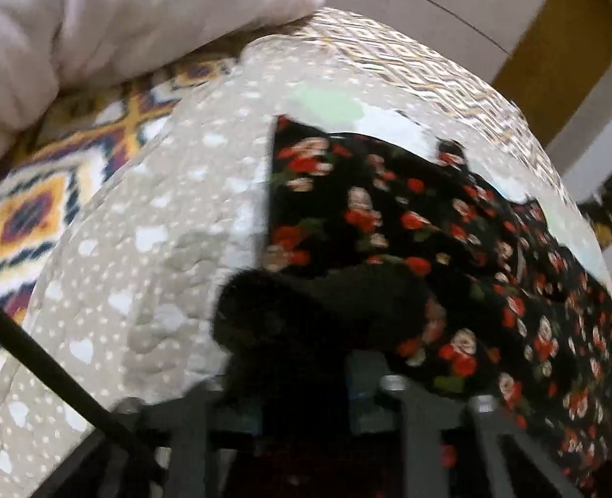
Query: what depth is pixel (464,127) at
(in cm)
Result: 44.6 cm
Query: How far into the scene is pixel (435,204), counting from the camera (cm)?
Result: 23.0 cm
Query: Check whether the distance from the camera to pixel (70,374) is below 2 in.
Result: no
